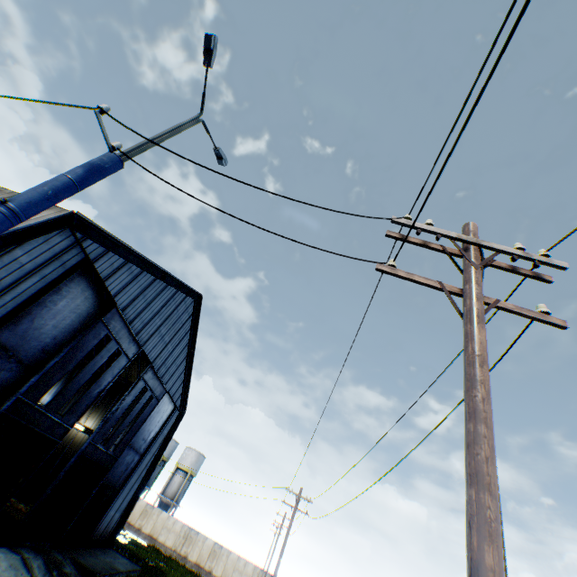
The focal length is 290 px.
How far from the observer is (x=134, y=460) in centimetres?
2328

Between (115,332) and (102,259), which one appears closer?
(102,259)

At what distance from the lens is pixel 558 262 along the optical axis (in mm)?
3916

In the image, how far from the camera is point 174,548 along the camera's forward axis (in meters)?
38.1

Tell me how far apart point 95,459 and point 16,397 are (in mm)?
8893

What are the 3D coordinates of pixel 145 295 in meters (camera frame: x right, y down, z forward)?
(-8.89, 0.42, 17.95)

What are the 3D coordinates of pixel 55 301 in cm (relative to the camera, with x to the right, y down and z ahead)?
(-1058, 59, 1309)

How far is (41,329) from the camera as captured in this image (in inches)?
509

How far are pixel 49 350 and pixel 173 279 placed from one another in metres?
8.00

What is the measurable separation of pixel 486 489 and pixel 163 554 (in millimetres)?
52683

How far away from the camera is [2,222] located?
9.08 ft

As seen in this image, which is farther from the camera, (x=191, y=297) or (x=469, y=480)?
(x=191, y=297)

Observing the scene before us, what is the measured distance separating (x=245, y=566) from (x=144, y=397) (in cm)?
3275

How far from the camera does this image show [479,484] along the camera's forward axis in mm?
2162

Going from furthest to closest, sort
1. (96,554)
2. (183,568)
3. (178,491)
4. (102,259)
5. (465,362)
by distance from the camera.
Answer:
1. (178,491)
2. (183,568)
3. (96,554)
4. (102,259)
5. (465,362)

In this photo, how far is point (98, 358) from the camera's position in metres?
15.8

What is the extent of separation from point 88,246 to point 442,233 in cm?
1455

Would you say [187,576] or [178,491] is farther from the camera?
[178,491]

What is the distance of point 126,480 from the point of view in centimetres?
2283

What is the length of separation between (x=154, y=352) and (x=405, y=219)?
21.0m

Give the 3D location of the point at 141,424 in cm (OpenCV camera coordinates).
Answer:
(-1128, 1045, 2222)

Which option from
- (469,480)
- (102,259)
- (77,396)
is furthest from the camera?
(77,396)

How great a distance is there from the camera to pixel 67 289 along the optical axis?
13445 mm
